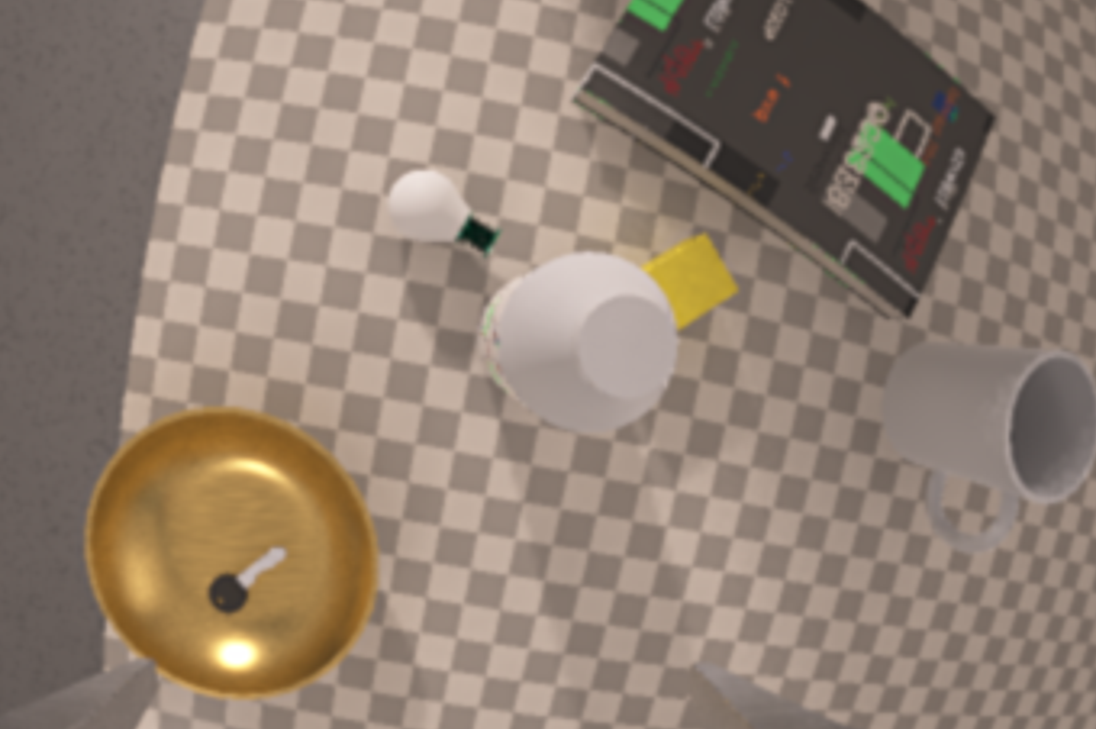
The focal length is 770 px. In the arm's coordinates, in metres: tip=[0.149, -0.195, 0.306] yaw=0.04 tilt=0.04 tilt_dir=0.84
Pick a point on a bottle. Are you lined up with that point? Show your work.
Bottle: pixel (604, 340)
Going straight down, the gripper lands at: (421, 457)
Gap right in the picture ≈ 0.053 m
Gap up in the picture ≈ 0.061 m
Picture right, in the arm's axes = (cos(yaw), sin(yaw)) = (cos(0.04), sin(0.04)) = (0.999, 0.040)
Picture up, in the arm's axes = (-sin(yaw), cos(yaw)) = (-0.040, 0.999)
Move = gap right × picture right + gap up × picture up = 0.053 × (0.999, 0.040) + 0.061 × (-0.040, 0.999) = (0.051, 0.063) m
New position = tip + move = (0.149, -0.195) + (0.051, 0.063) = (0.200, -0.132) m
Length of the move = √(0.051² + 0.063²) = 0.081 m
Lined up (within 0.02 m)? 0.081 ≥ 0.02, so no
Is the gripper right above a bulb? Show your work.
Bulb: pixel (436, 214)
Going straight down, the gripper lands at: (421, 457)
Gap right in the picture ≈ 0.008 m
Gap up in the picture ≈ 0.116 m
Picture right, in the arm's axes = (cos(yaw), sin(yaw)) = (cos(0.04), sin(0.04)) = (0.999, 0.040)
Picture up, in the arm's axes = (-sin(yaw), cos(yaw)) = (-0.040, 0.999)
Move = gap right × picture right + gap up × picture up = 0.008 × (0.999, 0.040) + 0.116 × (-0.040, 0.999) = (0.003, 0.116) m
New position = tip + move = (0.149, -0.195) + (0.003, 0.116) = (0.152, -0.079) m
Length of the move = √(0.003² + 0.116²) = 0.116 m
Lined up (within 0.02 m)? 0.116 ≥ 0.02, so no
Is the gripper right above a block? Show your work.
Block: pixel (691, 279)
Going straight down, the gripper lands at: (421, 457)
Gap right in the picture ≈ 0.127 m
Gap up in the picture ≈ 0.089 m
Picture right, in the arm's axes = (cos(yaw), sin(yaw)) = (cos(0.04), sin(0.04)) = (0.999, 0.040)
Picture up, in the arm's axes = (-sin(yaw), cos(yaw)) = (-0.040, 0.999)
Move = gap right × picture right + gap up × picture up = 0.127 × (0.999, 0.040) + 0.089 × (-0.040, 0.999) = (0.123, 0.094) m
New position = tip + move = (0.149, -0.195) + (0.123, 0.094) = (0.272, -0.101) m
Length of the move = √(0.123² + 0.094²) = 0.155 m
Lined up (within 0.02 m)? 0.155 ≥ 0.02, so no
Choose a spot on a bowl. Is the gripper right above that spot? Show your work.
Bowl: pixel (217, 524)
Going straight down, the gripper lands at: (421, 457)
Gap right in the picture ≈ -0.105 m
Gap up in the picture ≈ -0.034 m
Picture right, in the arm's axes = (cos(yaw), sin(yaw)) = (cos(0.04), sin(0.04)) = (0.999, 0.040)
Picture up, in the arm's axes = (-sin(yaw), cos(yaw)) = (-0.040, 0.999)
Move = gap right × picture right + gap up × picture up = -0.105 × (0.999, 0.040) + (-0.034) × (-0.040, 0.999) = (-0.104, -0.038) m
New position = tip + move = (0.149, -0.195) + (-0.104, -0.038) = (0.045, -0.233) m
Length of the move = √((-0.104)² + (-0.038)²) = 0.111 m
Lined up (within 0.02 m)? 0.111 ≥ 0.02, so no
